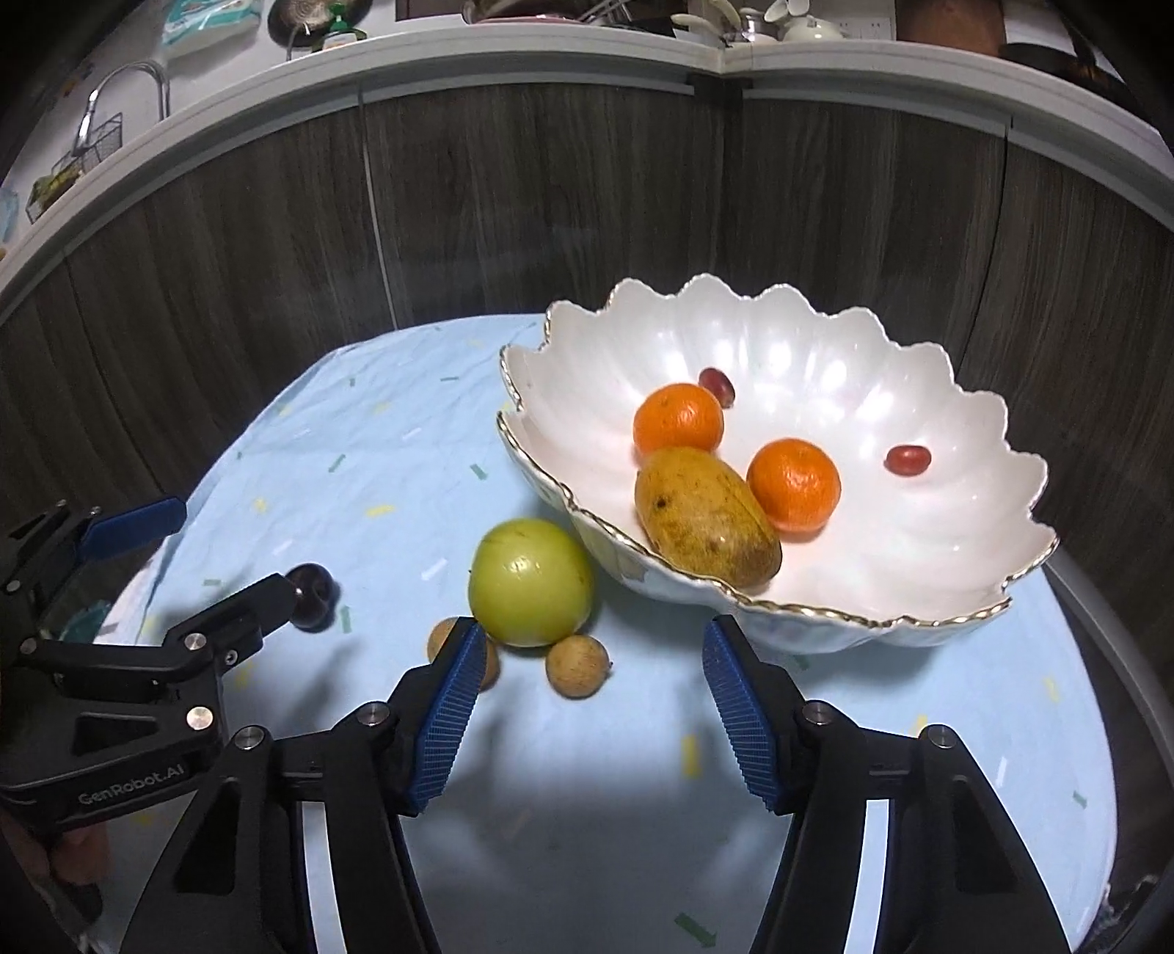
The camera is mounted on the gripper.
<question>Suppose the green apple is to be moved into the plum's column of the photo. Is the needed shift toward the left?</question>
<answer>yes</answer>
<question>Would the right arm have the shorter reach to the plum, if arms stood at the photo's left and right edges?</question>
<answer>no</answer>
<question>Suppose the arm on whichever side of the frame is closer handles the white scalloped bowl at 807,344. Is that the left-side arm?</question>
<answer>no</answer>
